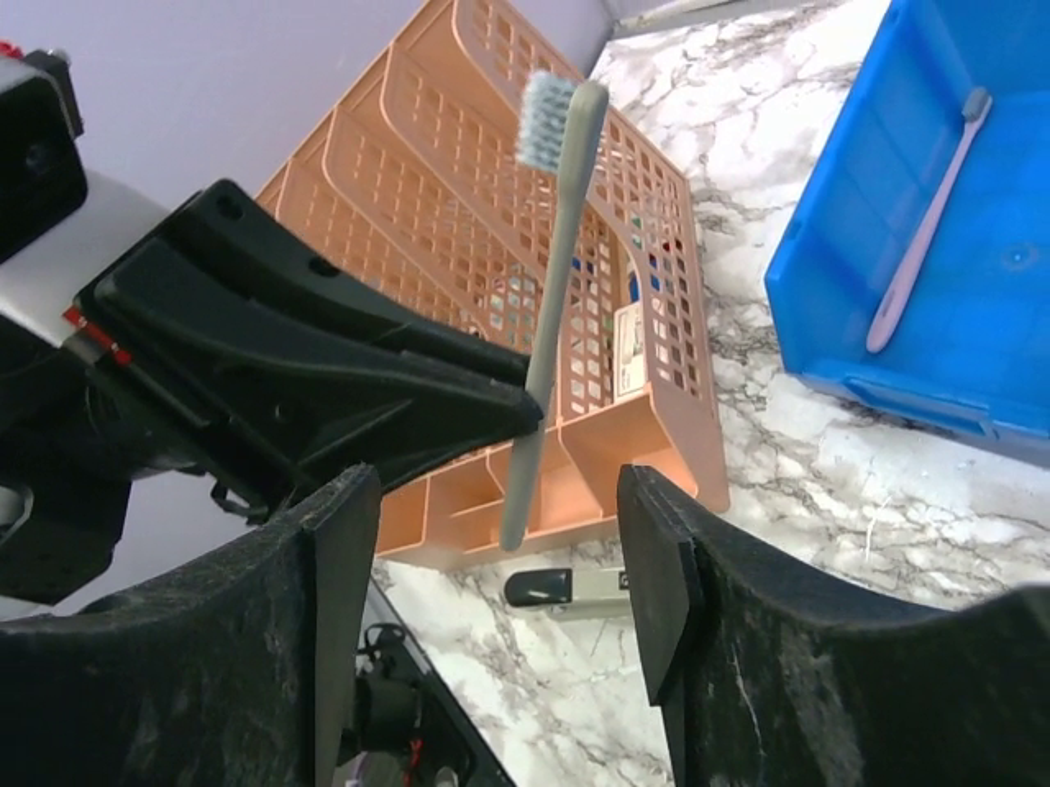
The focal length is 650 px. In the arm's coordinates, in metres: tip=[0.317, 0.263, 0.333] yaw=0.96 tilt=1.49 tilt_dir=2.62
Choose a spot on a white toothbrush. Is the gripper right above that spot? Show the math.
White toothbrush: pixel (563, 113)
Spot straight below the gripper: (928, 653)
Error right in the image ≈ 0.051 m, ignoring height (the point only appears left of the landing spot because of the viewpoint)
Error up in the image ≈ 0.051 m
Image right, in the arm's axes = (cos(yaw), sin(yaw)) = (cos(0.96), sin(0.96)) = (0.574, 0.819)
Image up, in the arm's axes = (-sin(yaw), cos(yaw)) = (-0.819, 0.574)
Move = error right × image right + error up × image up = 0.051 × (0.574, 0.819) + 0.051 × (-0.819, 0.574) = (-0.012, 0.071) m
New position = tip + move = (0.317, 0.263) + (-0.012, 0.071) = (0.305, 0.334) m
Distance to move = √((-0.012)² + 0.071²) = 0.072 m
Lined up (within 0.02 m)? 0.072 ≥ 0.02, so no
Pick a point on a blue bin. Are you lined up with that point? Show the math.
Blue bin: pixel (963, 368)
Spot straight below the gripper: (928, 653)
Error right in the image ≈ 0.069 m
Error up in the image ≈ 0.146 m
Image right, in the arm's axes = (cos(yaw), sin(yaw)) = (cos(0.96), sin(0.96)) = (0.574, 0.819)
Image up, in the arm's axes = (-sin(yaw), cos(yaw)) = (-0.819, 0.574)
Move = error right × image right + error up × image up = 0.069 × (0.574, 0.819) + 0.146 × (-0.819, 0.574) = (-0.080, 0.140) m
New position = tip + move = (0.317, 0.263) + (-0.080, 0.140) = (0.237, 0.403) m
Distance to move = √((-0.080)² + 0.140²) = 0.161 m
Lined up (within 0.02 m)? 0.161 ≥ 0.02, so no
